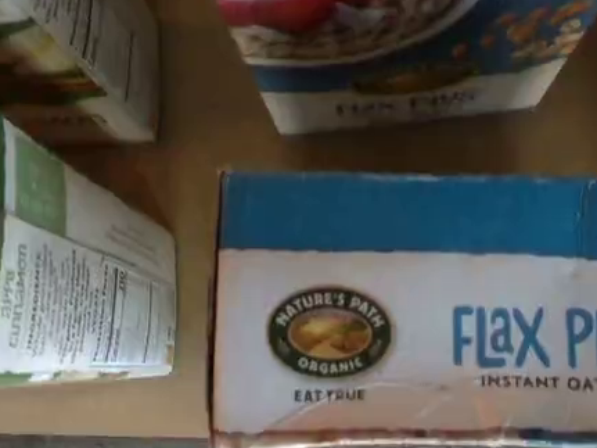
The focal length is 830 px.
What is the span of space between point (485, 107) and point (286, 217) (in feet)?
0.690

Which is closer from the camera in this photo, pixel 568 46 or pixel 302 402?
pixel 302 402

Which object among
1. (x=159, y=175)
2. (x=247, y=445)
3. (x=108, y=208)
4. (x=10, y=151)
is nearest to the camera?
(x=247, y=445)

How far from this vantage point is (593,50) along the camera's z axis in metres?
0.402

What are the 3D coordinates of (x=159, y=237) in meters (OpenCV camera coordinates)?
(-0.061, 0.006, 0.371)

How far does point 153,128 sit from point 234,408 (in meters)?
0.233

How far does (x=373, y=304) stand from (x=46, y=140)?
0.810ft

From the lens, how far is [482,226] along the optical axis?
0.643ft

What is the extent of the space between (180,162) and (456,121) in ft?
0.445

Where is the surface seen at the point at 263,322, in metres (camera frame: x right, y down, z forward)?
(-0.008, 0.023, 0.195)

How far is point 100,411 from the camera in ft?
1.295

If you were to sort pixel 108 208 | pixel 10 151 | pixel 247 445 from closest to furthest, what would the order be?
pixel 247 445
pixel 10 151
pixel 108 208

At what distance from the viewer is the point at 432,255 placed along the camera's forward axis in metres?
0.196

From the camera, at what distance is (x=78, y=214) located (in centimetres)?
25.9

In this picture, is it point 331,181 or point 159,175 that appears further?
point 159,175

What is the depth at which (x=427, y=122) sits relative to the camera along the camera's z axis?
0.399 m

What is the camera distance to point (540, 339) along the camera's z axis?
0.193 metres

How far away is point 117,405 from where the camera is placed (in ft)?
1.293

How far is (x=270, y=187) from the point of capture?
0.652 ft

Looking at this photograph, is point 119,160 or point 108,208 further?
point 119,160

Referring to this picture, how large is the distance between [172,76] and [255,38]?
0.151 m

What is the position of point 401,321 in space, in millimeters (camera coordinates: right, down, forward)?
(24, 23, 195)

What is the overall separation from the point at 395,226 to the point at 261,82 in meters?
0.138
